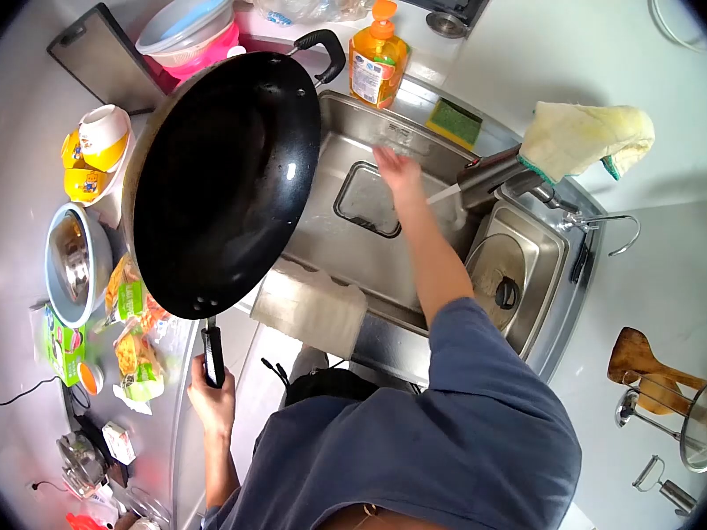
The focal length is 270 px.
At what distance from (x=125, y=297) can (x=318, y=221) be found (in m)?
0.513

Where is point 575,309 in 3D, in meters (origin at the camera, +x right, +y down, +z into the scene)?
(0.582, 0.116, 0.529)

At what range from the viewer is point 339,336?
0.534 m

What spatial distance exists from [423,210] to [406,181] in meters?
0.067

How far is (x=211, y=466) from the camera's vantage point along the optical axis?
287mm

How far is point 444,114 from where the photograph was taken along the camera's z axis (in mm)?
497

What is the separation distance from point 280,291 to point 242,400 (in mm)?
1324

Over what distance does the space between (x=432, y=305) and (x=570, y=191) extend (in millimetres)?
549

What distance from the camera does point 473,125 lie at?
0.495 meters

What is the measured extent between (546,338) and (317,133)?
705 millimetres

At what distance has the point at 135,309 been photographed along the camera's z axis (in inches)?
16.49

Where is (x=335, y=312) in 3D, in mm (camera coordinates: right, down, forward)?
(-36, 95, 539)

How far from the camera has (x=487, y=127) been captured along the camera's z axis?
19.39 inches

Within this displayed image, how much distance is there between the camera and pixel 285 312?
0.528 meters

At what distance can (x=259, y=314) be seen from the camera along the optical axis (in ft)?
1.742

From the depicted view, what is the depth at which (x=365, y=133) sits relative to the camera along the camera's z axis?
661mm

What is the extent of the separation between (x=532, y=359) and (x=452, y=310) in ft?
1.417

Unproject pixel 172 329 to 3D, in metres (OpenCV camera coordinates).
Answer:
(-0.427, 0.152, 0.528)
